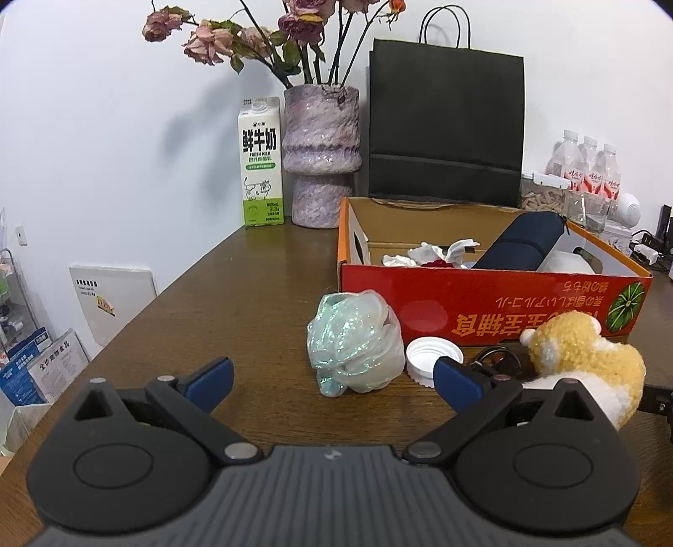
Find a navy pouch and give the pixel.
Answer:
[522, 246]

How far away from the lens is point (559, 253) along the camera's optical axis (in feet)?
0.898

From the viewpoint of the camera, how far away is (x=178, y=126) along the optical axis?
590 millimetres

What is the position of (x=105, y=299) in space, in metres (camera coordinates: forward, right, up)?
(0.840, -0.757, -0.060)

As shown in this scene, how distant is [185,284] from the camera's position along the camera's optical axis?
353 millimetres

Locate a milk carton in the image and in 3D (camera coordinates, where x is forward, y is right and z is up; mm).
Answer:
(261, 162), at (512, -126, 208)

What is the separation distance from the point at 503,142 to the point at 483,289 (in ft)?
1.159

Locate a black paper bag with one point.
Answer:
(446, 126)

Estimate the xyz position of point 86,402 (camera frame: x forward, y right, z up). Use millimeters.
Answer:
(67, -75, -36)

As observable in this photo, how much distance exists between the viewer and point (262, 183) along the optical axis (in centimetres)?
52.8

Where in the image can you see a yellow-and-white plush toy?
(585, 364)

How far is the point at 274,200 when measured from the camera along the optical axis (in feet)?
1.784

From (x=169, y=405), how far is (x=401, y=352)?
146mm

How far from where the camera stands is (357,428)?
17.6cm

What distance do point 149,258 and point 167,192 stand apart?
0.208 metres

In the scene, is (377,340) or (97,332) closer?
(377,340)

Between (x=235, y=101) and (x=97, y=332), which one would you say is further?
(x=97, y=332)

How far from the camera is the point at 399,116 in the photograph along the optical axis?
17.25 inches

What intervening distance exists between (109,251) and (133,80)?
1.638 feet

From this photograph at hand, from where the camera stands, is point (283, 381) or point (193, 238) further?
point (193, 238)

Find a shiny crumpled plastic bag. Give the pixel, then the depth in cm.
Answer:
[356,343], 17.7 cm

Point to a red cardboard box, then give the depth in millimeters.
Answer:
(496,301), 215 millimeters

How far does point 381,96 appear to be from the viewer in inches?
16.83
